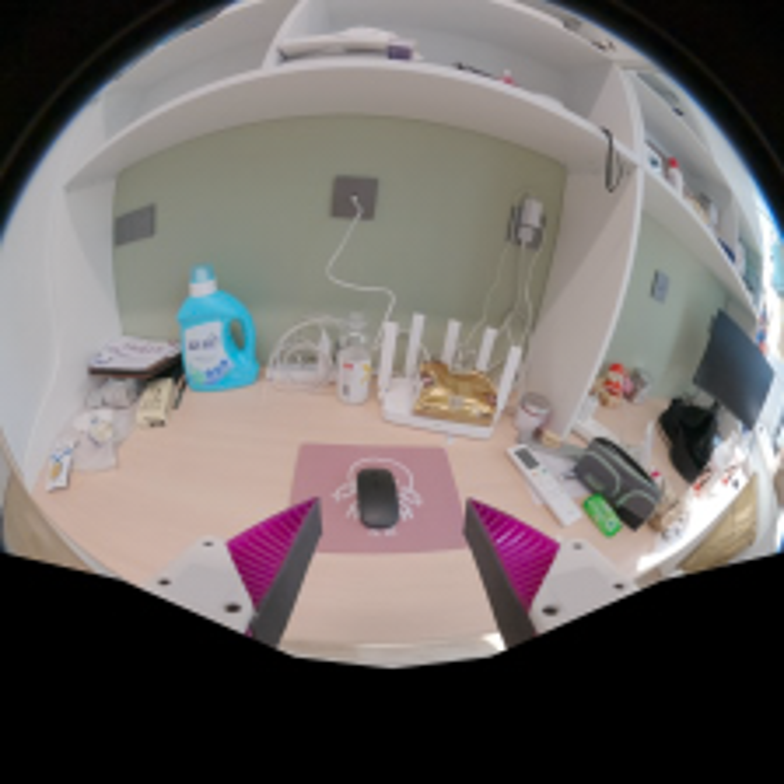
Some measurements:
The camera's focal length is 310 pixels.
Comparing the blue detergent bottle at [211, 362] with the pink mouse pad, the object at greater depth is the blue detergent bottle.
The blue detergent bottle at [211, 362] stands 26 centimeters high.
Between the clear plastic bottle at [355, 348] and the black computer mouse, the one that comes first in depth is the black computer mouse.
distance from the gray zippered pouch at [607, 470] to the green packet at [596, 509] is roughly 7 centimeters
